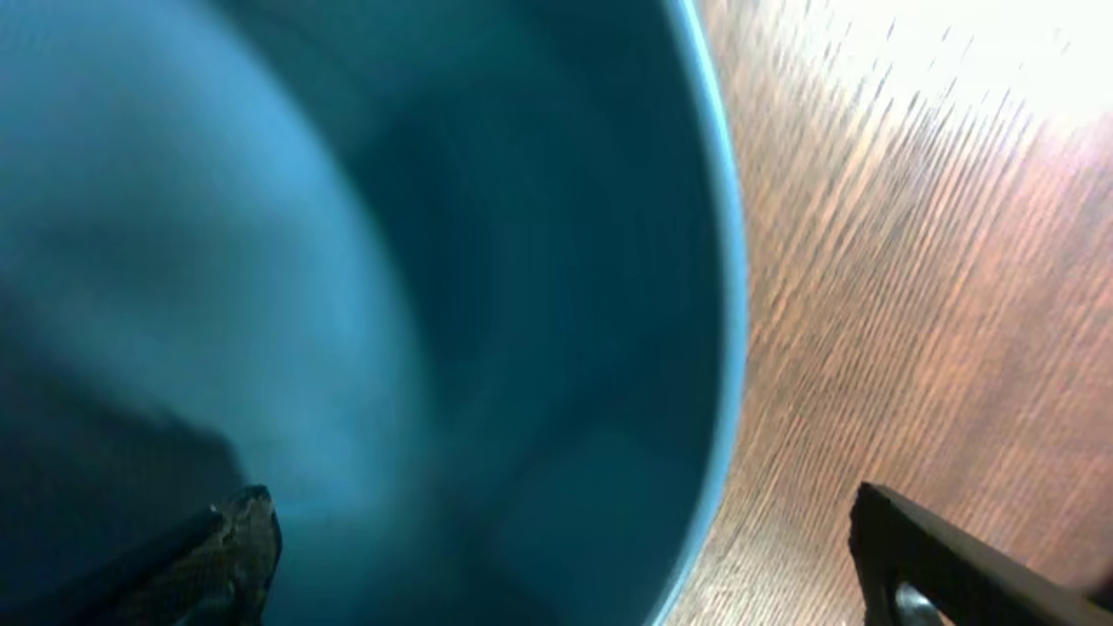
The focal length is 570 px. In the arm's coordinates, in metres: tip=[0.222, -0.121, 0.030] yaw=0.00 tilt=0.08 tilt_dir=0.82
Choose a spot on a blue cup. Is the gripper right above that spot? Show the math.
Blue cup: at (392, 261)
Where the gripper would land: (542, 397)
Error right in the image ≈ -0.032 m
Error up in the image ≈ 0.034 m
Image right, in the arm's axes = (cos(yaw), sin(yaw)) = (cos(0.00), sin(0.00)) = (1.000, 0.000)
Image up, in the arm's axes = (-sin(yaw), cos(yaw)) = (0.000, 1.000)
Move = error right × image right + error up × image up = -0.032 × (1.000, 0.000) + 0.034 × (0.000, 1.000) = (-0.032, 0.034) m
New position = tip + move = (0.222, -0.121) + (-0.032, 0.034) = (0.190, -0.087) m
Length of the move = √((-0.032)² + 0.034²) = 0.047 m
Lined up (within 0.02 m)? 0.047 ≥ 0.02, so no
